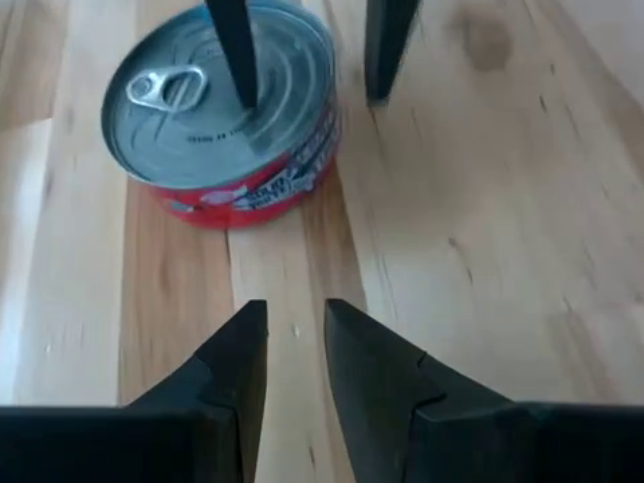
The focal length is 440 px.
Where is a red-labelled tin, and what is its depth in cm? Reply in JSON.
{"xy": [220, 128], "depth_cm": 13.7}
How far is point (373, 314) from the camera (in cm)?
13.6
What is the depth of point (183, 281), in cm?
15.9
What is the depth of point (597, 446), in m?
0.036
